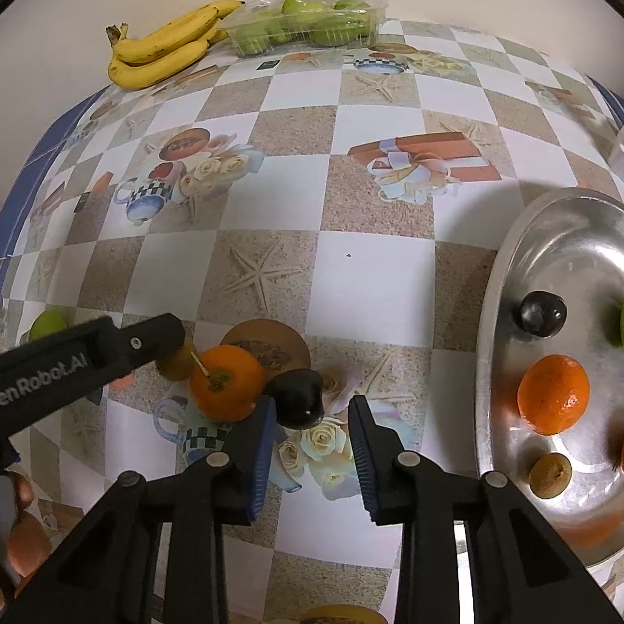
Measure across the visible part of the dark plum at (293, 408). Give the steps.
Real size ≈ 2.8 cm
Edges: (292, 370), (294, 429)
Size in the image = √((294 - 292)² + (429 - 370)²) = 59 px
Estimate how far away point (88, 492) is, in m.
0.160
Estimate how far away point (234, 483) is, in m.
0.071
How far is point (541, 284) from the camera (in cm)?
13.3
